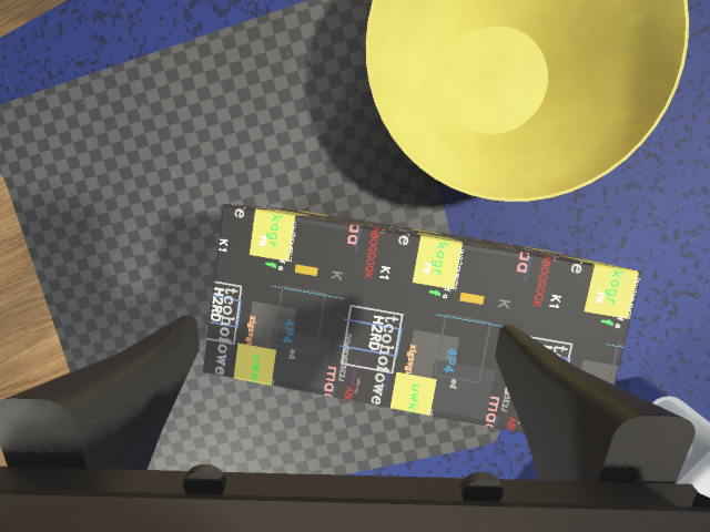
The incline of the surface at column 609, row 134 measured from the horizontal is 57 deg.
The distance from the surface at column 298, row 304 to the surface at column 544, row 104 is 18.6 centimeters.
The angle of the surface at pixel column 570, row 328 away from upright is 90 deg.
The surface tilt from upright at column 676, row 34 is 24 deg.
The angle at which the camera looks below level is 82 deg.
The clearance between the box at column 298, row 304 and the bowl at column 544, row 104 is 2.0 centimeters.
